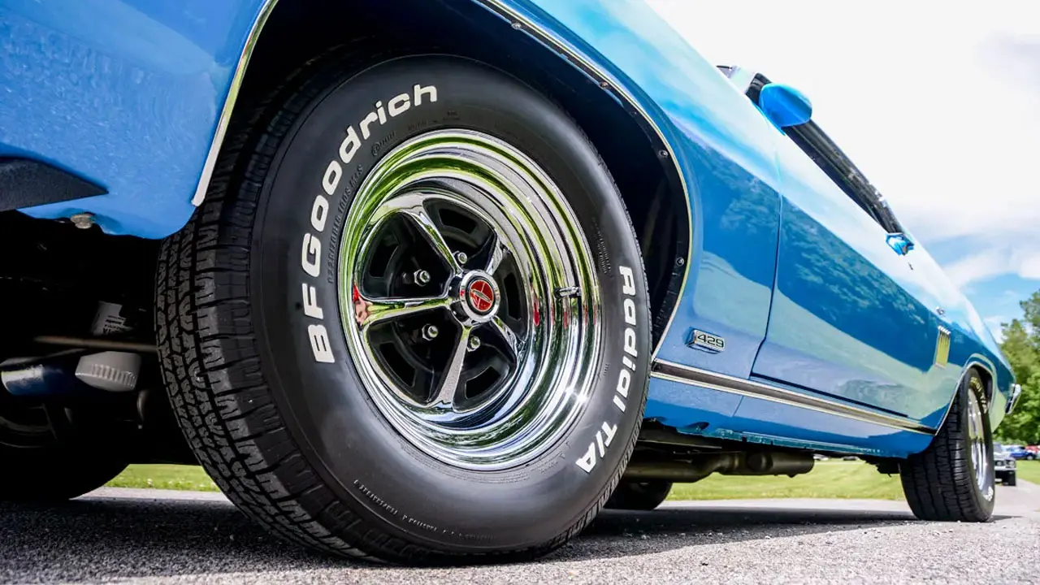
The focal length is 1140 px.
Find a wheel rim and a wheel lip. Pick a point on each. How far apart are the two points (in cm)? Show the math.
Wheel rim: pixel (469, 299), depth ≈ 143.5 cm
Wheel lip: pixel (543, 301), depth ≈ 152.2 cm
Offset in the image plane ≈ 9.5 cm
Depth offset = 152.2 - 143.5 = 8.7 cm
Distance = sqrt(offset in the image plane^2 + depth offset^2) = sqrt(9.5^2 + 8.7^2) = 12.9 cm
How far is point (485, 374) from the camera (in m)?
1.532
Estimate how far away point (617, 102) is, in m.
1.513
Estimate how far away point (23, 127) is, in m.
0.984
